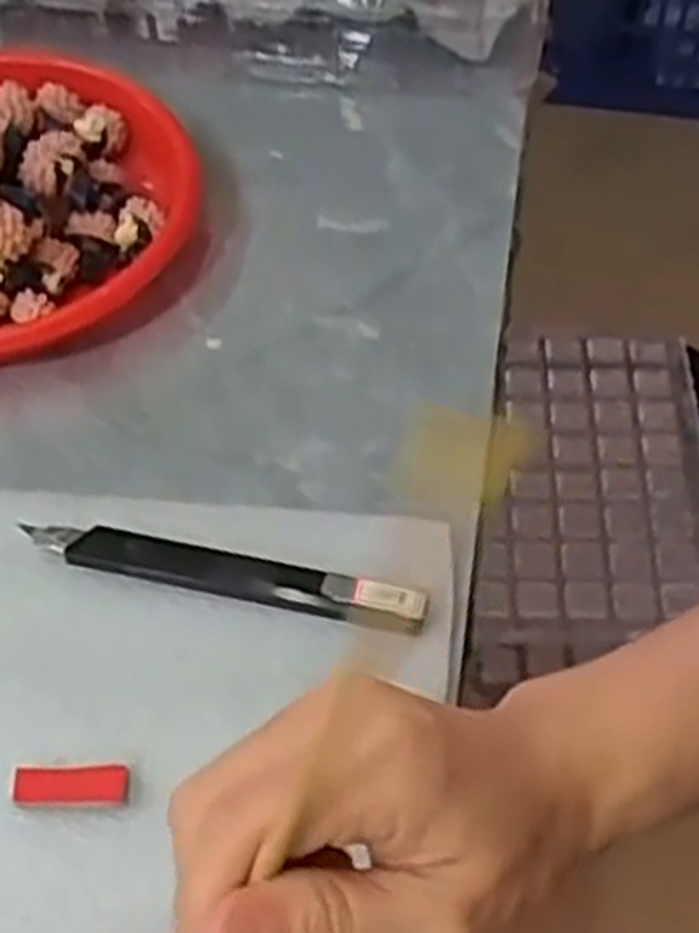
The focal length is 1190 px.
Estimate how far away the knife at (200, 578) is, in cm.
39.8
